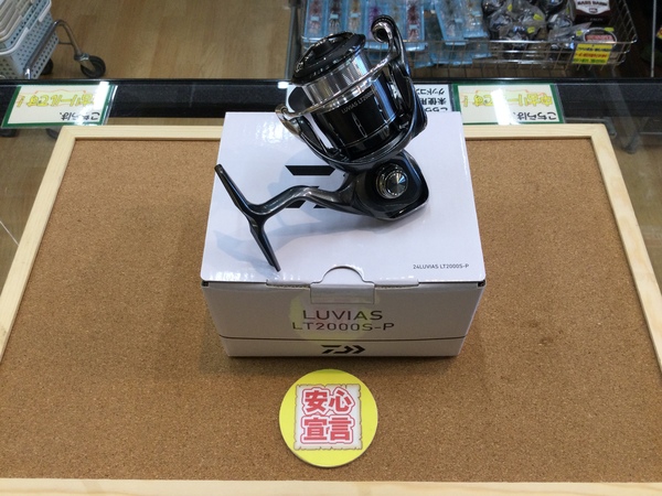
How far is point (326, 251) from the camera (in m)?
0.328
